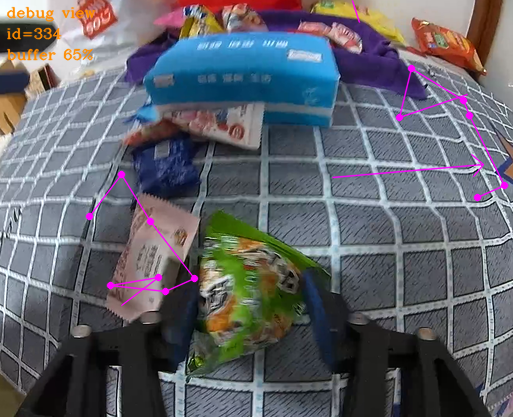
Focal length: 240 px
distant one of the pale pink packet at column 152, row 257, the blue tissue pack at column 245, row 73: the blue tissue pack
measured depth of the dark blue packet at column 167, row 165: 16.0 centimeters
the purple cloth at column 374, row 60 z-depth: 20.2 centimeters
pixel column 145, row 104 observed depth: 22.9 centimeters
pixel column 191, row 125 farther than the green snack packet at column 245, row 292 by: 8.1 centimeters
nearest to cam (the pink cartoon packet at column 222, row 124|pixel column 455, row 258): pixel column 455, row 258
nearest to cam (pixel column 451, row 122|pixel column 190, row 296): pixel column 190, row 296
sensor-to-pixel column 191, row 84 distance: 16.7 centimeters
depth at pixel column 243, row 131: 17.1 centimeters
